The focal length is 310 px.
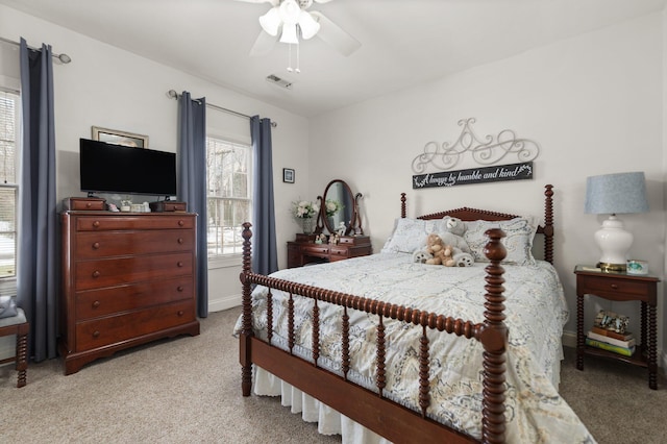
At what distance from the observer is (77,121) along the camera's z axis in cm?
271

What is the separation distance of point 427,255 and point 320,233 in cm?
217

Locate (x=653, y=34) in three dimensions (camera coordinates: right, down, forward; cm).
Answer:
(251, -146, 243)

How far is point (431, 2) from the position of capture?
2.31 meters

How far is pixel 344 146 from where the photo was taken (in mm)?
4457

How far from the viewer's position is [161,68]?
324cm

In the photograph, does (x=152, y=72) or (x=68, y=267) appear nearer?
(x=68, y=267)

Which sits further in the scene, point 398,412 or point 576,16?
point 576,16

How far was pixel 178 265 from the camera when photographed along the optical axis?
9.47 feet

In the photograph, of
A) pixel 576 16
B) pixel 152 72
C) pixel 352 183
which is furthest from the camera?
pixel 352 183

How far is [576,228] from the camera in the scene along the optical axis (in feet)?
8.93

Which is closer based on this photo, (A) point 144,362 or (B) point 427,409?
(B) point 427,409

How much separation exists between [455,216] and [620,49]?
6.17ft

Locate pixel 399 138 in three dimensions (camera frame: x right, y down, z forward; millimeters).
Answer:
(829, -1051, 3883)

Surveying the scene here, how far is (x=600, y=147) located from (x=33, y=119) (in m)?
4.64

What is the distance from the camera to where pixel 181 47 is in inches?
116

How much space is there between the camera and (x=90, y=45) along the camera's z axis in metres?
2.78

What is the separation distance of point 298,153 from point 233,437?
384 cm

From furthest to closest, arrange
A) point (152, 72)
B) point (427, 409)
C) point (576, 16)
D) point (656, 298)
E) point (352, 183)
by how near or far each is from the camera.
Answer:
point (352, 183) → point (152, 72) → point (576, 16) → point (656, 298) → point (427, 409)

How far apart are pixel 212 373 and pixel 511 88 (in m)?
3.70

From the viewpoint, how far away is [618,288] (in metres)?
2.19

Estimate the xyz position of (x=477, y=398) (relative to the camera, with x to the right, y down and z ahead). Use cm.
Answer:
(50, 62, 108)

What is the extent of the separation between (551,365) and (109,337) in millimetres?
2989
